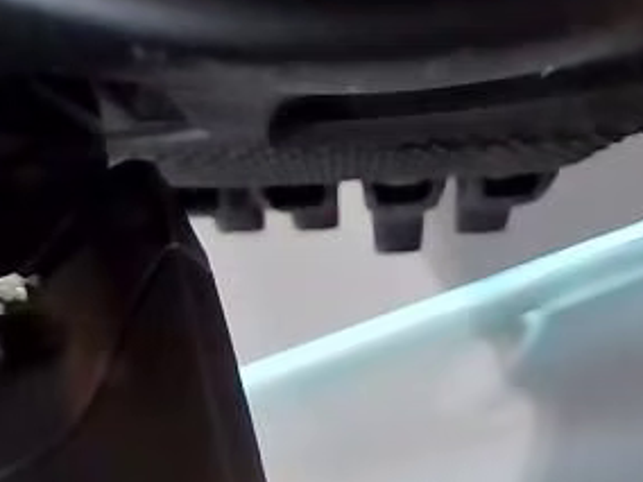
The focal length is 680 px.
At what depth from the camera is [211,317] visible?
0.258ft

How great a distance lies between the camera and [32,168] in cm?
6.8

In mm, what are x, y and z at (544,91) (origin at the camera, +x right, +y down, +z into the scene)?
(22, -14, 69)

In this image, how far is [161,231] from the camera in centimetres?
7.2

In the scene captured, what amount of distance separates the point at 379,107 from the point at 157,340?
0.109 feet

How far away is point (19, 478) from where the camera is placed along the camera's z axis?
0.189 ft

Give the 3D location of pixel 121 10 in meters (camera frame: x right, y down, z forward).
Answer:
(-0.016, -0.019, 0.056)

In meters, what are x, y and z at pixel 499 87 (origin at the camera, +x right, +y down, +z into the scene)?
(0.017, -0.015, 0.070)

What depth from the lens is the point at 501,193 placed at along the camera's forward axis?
106 millimetres

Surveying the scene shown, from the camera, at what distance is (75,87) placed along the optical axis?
69 mm

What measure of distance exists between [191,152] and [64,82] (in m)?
0.02

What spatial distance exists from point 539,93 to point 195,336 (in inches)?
1.71

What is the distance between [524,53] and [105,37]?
35 millimetres

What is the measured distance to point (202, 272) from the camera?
3.10 inches

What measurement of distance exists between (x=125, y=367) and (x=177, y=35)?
0.102 ft

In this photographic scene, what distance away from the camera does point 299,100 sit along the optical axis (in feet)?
0.23

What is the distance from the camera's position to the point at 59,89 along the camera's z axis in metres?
0.07
